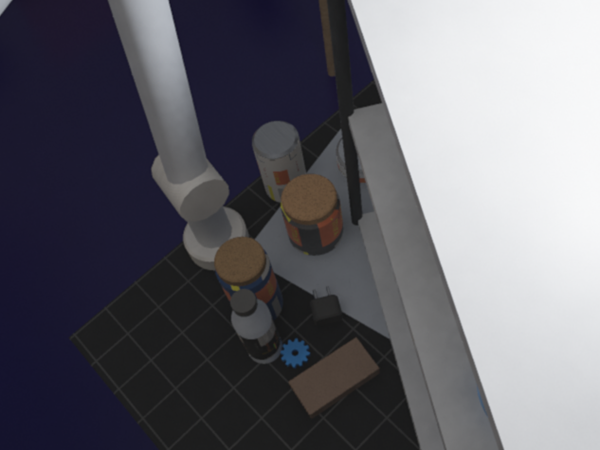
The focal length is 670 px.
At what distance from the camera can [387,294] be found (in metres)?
0.91

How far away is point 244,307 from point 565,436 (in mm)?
467

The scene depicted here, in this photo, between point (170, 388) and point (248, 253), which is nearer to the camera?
point (248, 253)

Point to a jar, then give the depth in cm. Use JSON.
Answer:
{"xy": [247, 272], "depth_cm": 80.4}

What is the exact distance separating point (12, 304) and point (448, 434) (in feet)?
4.67

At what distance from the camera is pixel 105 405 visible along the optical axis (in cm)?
154.0

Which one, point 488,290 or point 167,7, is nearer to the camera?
point 488,290

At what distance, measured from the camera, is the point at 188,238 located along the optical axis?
96.5 centimetres

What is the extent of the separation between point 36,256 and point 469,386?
1457 mm

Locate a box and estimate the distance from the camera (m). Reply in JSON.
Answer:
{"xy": [334, 377], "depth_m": 0.850}

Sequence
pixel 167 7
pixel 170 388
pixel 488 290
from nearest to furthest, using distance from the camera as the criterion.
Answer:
pixel 488 290 < pixel 167 7 < pixel 170 388

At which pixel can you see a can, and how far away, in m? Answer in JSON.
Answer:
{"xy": [278, 156], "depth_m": 0.914}

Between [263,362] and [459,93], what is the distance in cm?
52.3

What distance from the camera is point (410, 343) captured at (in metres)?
0.87

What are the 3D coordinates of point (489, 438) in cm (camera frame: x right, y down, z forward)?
(16.2, 18.2, 57.4)

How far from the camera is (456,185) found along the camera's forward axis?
43.4 centimetres

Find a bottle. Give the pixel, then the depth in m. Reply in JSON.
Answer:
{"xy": [255, 327], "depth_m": 0.795}

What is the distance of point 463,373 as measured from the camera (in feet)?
1.98

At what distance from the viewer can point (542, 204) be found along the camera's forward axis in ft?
1.38

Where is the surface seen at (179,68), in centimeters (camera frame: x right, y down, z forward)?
(-12.3, -16.0, 68.3)

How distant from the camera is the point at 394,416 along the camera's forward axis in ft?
2.74
